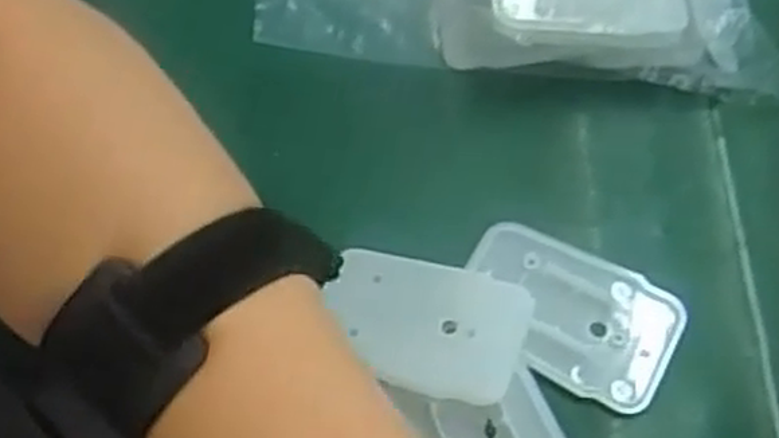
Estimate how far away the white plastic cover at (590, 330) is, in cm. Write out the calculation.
Opposite edges: (466, 263), (673, 356)
Actual span: about 7.3 cm
Apparent span = sqrt((673 - 466)^2 + (356 - 263)^2) = 227 px
Focal length: about 1020 px
Depth = focal length * actual span / apparent span = 1020 * 7.3 / 227 = 32.8 cm
